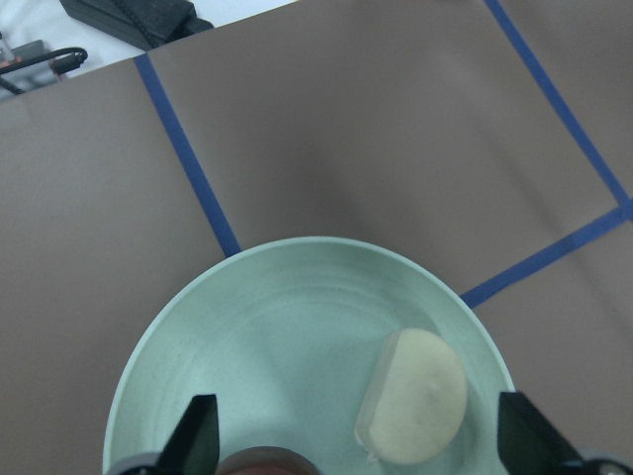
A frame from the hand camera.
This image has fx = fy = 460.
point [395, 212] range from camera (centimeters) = 28.5
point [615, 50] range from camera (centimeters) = 34.3
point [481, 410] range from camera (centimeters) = 23.6
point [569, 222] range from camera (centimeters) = 29.4
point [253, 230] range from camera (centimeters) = 27.2
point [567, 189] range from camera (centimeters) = 30.2
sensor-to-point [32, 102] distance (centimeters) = 28.3
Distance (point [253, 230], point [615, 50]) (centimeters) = 30.4
